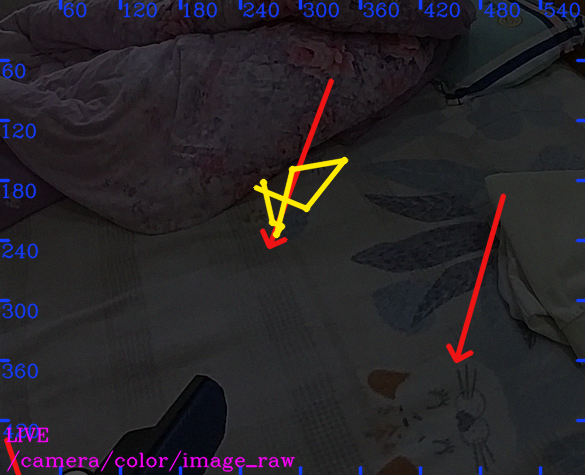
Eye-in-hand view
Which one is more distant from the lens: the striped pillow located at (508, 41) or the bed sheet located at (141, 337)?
I'd go with the striped pillow.
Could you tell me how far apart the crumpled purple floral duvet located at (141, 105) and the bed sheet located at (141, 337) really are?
It comes to 0.426 m.
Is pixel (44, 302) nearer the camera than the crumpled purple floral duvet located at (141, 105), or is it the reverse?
Should be pixel (44, 302).
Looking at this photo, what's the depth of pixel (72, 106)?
Somewhere near 0.864 m.
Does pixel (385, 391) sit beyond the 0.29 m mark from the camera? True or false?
true
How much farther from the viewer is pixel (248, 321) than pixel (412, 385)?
Roughly 0.094 m farther from the camera.
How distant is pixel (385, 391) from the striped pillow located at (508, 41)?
Estimated: 0.841 m.
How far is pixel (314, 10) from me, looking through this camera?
Around 0.837 m.
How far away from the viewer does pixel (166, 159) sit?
Around 0.829 m.
